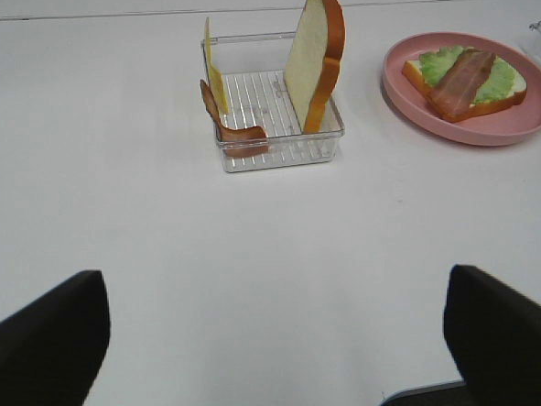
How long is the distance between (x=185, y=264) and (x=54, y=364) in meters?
0.318

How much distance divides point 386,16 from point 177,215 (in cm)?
48.0

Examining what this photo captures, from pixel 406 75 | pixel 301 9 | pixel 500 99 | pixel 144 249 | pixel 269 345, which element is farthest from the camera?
pixel 301 9

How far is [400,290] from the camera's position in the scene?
15.90 inches

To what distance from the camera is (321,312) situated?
388 millimetres

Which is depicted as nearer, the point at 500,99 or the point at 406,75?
the point at 500,99

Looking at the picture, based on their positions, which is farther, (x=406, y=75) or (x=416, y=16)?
(x=416, y=16)

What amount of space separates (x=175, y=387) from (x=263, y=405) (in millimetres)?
67

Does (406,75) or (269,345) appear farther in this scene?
(406,75)

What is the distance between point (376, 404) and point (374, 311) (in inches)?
2.91

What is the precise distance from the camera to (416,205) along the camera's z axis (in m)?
0.464

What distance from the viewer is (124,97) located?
55.0 centimetres

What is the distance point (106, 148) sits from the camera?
1.626 ft

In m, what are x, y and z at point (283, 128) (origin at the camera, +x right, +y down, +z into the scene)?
(0.015, -0.087, 0.527)

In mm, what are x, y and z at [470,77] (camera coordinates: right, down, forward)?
(246, -154, 548)

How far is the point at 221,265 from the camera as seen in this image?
41.2cm

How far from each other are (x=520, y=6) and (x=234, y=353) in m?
0.726

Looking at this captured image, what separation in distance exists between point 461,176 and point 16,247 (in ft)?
1.473

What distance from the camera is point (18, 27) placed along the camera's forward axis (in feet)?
2.077

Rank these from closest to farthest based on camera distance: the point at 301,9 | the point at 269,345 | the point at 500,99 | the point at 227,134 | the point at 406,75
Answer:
the point at 269,345 → the point at 227,134 → the point at 500,99 → the point at 406,75 → the point at 301,9

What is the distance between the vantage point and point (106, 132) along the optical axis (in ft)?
1.678

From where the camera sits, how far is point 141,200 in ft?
1.491

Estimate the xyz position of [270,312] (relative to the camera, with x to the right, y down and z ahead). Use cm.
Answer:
(0.0, 9.2, 38.6)
